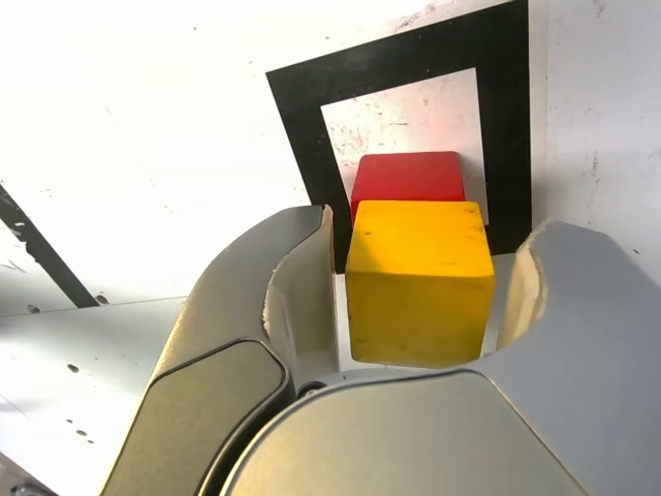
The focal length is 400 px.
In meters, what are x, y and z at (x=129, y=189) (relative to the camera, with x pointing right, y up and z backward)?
(-0.103, 0.031, -0.209)

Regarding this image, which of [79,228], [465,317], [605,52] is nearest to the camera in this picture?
[465,317]

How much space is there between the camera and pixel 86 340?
0.984 feet

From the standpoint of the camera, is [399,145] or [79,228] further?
[79,228]

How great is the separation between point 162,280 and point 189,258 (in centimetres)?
2.9

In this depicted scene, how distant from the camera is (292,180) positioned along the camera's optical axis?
0.622 ft

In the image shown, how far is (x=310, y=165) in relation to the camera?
0.603 feet

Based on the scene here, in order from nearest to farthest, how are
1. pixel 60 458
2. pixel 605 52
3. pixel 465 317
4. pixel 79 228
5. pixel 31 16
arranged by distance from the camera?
pixel 465 317
pixel 605 52
pixel 31 16
pixel 79 228
pixel 60 458

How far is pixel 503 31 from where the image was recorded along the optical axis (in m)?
0.141

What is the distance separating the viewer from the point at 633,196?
16.7 cm

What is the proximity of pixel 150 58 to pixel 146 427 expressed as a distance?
15.6 centimetres

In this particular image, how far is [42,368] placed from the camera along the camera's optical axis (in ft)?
1.100

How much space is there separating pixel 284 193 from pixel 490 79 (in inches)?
3.94

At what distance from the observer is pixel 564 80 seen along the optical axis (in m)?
0.146

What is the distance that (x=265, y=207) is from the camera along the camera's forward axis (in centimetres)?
20.1

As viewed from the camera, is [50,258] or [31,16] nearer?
[31,16]

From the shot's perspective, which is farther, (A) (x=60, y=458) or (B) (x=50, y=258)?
(A) (x=60, y=458)

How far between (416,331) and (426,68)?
0.324 feet

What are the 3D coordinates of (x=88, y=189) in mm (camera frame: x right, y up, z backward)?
(-128, 32, -214)

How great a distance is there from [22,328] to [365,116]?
1.006 feet

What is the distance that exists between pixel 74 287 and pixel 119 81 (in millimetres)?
154

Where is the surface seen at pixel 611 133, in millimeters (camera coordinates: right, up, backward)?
(110, 44, -154)

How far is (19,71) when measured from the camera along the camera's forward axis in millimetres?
181
